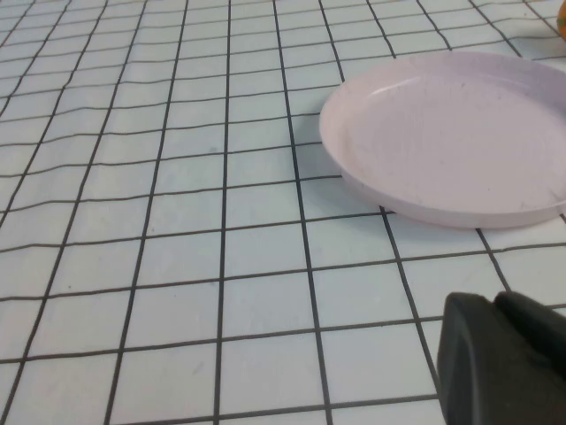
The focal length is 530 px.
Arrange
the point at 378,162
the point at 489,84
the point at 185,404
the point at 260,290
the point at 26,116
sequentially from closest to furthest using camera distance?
the point at 185,404 → the point at 260,290 → the point at 378,162 → the point at 489,84 → the point at 26,116

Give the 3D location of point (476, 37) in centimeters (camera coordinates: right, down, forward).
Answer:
(16.1, -15.0, 44.3)

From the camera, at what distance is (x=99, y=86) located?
45.2 cm

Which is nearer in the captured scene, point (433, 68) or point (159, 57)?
point (433, 68)

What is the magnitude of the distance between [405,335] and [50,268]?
0.643ft

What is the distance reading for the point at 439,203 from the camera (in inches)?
11.96

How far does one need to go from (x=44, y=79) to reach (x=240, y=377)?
0.359m

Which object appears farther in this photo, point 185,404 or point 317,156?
point 317,156

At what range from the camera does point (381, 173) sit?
0.327 m

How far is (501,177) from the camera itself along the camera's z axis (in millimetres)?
314

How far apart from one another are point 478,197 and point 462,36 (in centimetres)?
20.2

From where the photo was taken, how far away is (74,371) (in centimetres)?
25.2

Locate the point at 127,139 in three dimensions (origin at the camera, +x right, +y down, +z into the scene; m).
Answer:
(-0.110, -0.058, 0.389)

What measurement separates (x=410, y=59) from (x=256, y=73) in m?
0.123

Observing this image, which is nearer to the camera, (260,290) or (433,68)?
(260,290)

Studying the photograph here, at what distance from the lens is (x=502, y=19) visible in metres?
0.459

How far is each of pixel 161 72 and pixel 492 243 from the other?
31.2cm

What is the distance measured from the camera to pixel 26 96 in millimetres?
456

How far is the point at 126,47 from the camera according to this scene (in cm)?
50.5

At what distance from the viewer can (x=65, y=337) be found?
0.874 ft

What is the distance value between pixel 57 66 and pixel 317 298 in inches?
14.25

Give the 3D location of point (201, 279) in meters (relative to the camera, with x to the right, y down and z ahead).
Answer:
(-0.042, 0.032, 0.284)

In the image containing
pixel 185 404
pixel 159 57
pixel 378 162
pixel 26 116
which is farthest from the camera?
pixel 159 57
